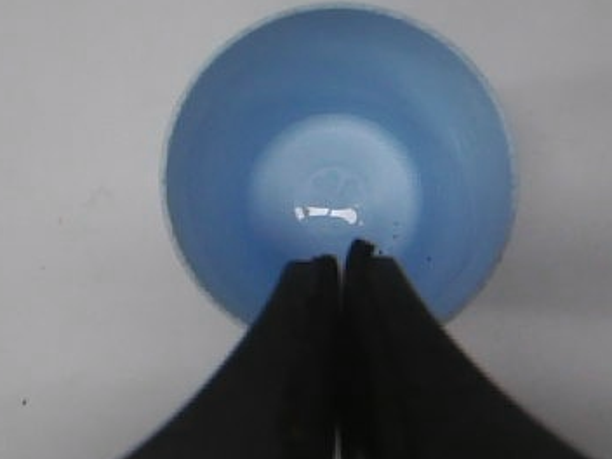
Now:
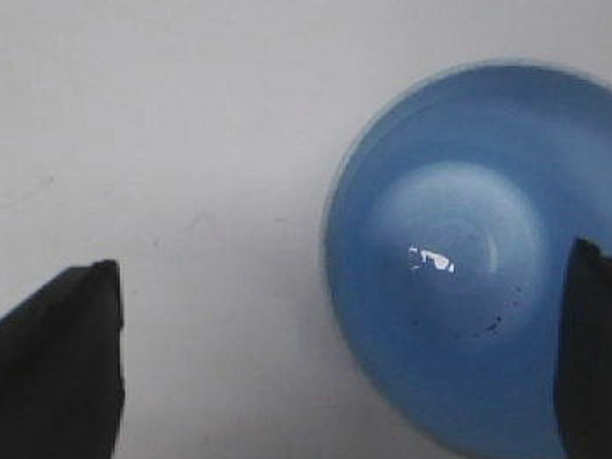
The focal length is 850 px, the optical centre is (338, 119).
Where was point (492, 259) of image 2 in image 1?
[370, 199]
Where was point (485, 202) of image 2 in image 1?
[360, 148]
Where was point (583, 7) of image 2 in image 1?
out of view
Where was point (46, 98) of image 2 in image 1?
out of view
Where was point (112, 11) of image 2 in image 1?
out of view
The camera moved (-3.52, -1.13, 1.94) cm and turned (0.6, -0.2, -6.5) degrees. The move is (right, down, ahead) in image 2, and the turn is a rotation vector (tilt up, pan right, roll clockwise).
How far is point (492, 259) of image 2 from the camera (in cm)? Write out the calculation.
Same point in image 1: (370, 199)
Lens distortion: small
With the camera's turn undone = (370, 199) rotated by (-0.6, 0.2, 6.5) degrees = (363, 211)
Disparity in x = 363 - 492 = -129 px
Pixels from centre = 363 - 338 = 25 px
Depth = (focal length × move right - pixels from centre × move ahead) / disparity = (850 × (-3.52) - 25 × 1.94) / (-129) = (-2992 - 48.5) / (-129) = -3040.5 / (-129) = 23.6 cm
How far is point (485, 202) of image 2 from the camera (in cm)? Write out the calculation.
Same point in image 1: (360, 148)
Lens distortion: small
With the camera's turn undone = (360, 148) rotated by (-0.6, 0.2, 6.5) degrees = (359, 159)
Disparity in x = 359 - 485 = -126 px
Pixels from centre = 359 - 338 = 21 px
Depth = (focal length × move right - pixels from centre × move ahead) / disparity = (850 × (-3.52) - 21 × 1.94) / (-126) = (-2992 - 40.74) / (-126) = -3032.74 / (-126) = 24.1 cm
